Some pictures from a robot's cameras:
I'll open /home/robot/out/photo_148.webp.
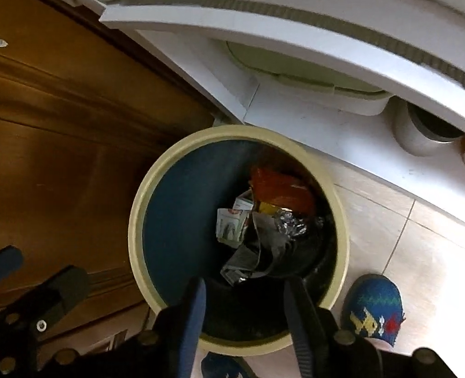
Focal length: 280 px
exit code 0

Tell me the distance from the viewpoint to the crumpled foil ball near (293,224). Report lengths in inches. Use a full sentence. From the lens, the crumpled foil ball near (293,224) is about 15 inches away.
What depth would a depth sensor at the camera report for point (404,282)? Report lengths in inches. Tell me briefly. The z-distance from the camera to point (404,282) is 14 inches.
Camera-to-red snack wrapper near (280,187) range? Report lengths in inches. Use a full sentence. From the lens, the red snack wrapper near (280,187) is about 15 inches away.
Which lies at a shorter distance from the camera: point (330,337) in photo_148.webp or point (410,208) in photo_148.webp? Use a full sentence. Checking point (330,337) in photo_148.webp against point (410,208) in photo_148.webp, the one with less depth is point (330,337) in photo_148.webp.
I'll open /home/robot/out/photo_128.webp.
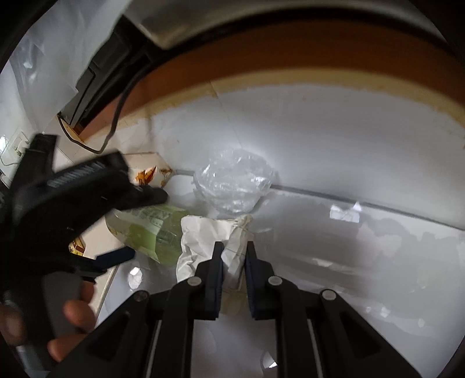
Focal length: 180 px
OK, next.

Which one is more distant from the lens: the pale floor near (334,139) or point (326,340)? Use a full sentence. Between point (326,340) and the pale floor near (334,139), the one that lies farther from the camera is the pale floor near (334,139).
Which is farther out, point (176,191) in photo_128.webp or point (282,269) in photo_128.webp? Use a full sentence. Out of point (176,191) in photo_128.webp and point (282,269) in photo_128.webp, the one further from the camera is point (176,191) in photo_128.webp.
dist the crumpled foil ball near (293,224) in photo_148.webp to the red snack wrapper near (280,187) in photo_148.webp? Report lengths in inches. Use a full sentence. The distance from the crumpled foil ball near (293,224) in photo_148.webp to the red snack wrapper near (280,187) in photo_148.webp is 2 inches.
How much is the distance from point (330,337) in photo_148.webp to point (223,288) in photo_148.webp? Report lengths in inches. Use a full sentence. Point (330,337) in photo_148.webp and point (223,288) in photo_148.webp are 13 inches apart.
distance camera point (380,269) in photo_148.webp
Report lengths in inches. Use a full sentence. The range from the camera to point (380,269) in photo_148.webp is 14 inches.
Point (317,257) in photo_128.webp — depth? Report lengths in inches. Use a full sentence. By my estimate, point (317,257) in photo_128.webp is 6 inches from the camera.
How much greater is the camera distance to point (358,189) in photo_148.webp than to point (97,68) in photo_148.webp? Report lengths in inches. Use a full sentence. The depth gap between point (97,68) in photo_148.webp and the farther point (358,189) in photo_148.webp is 6 inches.
